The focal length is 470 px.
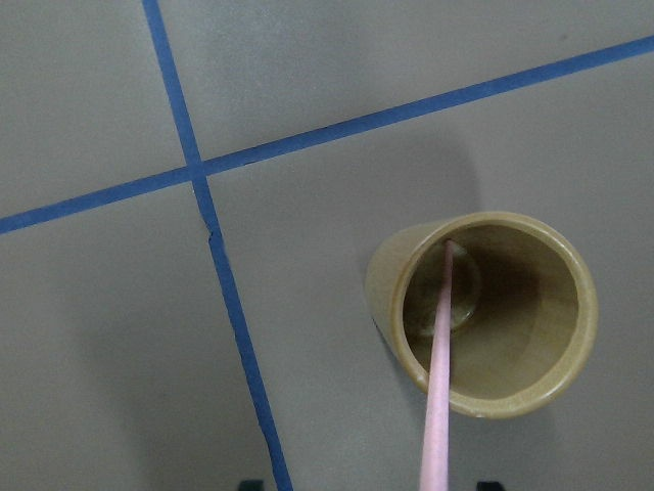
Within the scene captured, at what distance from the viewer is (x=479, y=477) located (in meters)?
0.320

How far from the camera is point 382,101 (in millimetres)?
316

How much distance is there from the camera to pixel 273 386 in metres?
0.319

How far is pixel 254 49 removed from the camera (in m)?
0.315

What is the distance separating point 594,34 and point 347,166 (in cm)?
18.8

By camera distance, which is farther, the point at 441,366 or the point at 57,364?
the point at 57,364

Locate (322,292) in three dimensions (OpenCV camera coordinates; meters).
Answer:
(-0.004, 0.032, 0.318)

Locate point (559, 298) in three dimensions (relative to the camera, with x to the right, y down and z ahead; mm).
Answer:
(102, 24, 208)

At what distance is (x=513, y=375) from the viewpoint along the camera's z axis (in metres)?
0.209

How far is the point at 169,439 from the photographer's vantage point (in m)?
0.319

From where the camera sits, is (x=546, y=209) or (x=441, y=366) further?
(x=546, y=209)

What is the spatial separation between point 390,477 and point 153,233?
22.9cm

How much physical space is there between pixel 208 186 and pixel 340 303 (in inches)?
4.64

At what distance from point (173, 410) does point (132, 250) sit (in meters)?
0.111

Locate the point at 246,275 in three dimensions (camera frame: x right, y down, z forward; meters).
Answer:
(-0.055, 0.021, 0.317)

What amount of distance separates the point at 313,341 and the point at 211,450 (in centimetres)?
10.1

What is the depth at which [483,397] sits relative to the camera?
19.5 cm

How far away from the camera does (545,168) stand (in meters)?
0.317

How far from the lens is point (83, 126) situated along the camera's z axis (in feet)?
1.032

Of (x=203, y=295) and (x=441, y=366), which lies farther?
(x=203, y=295)

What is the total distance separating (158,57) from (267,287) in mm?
169
